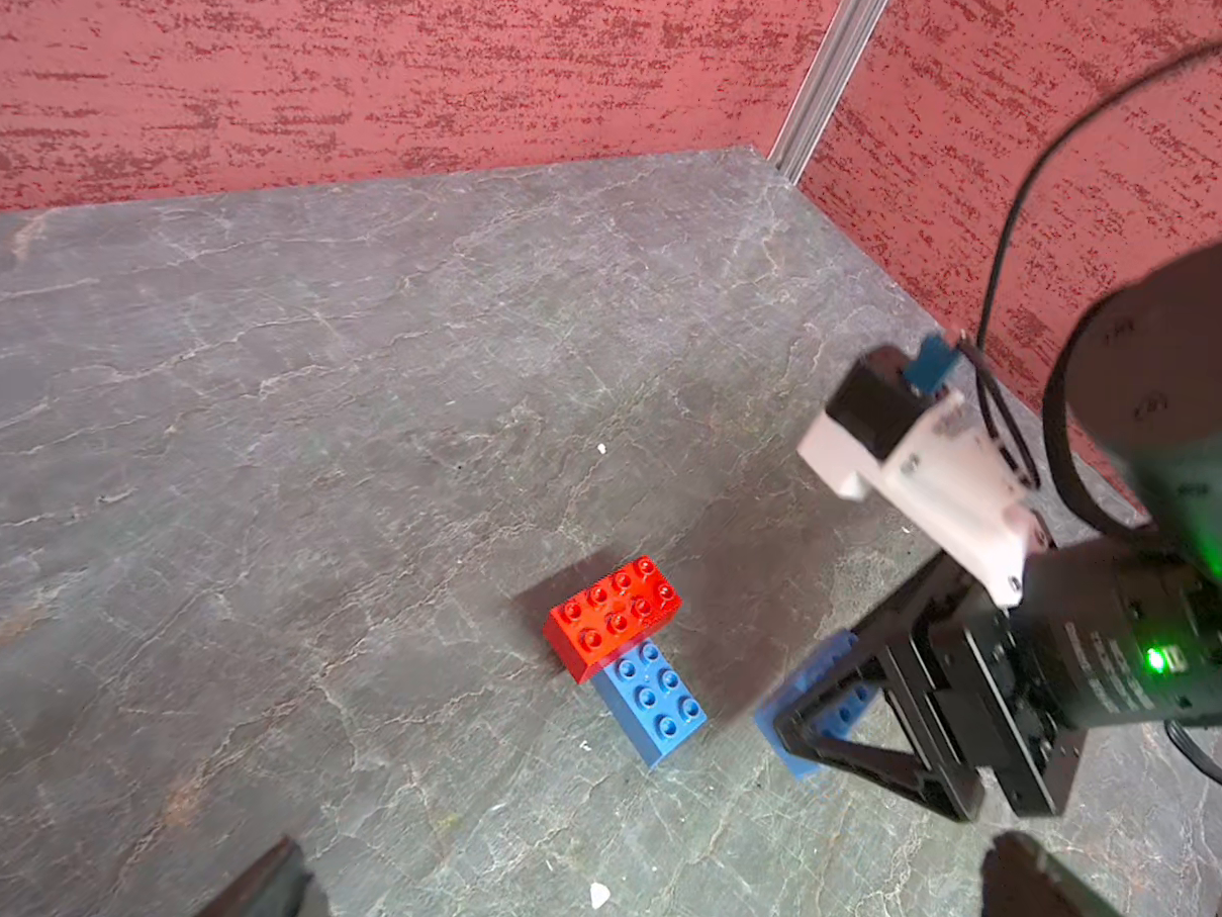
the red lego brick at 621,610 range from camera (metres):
0.333
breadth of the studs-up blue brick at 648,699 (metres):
0.035
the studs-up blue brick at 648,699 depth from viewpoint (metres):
0.331
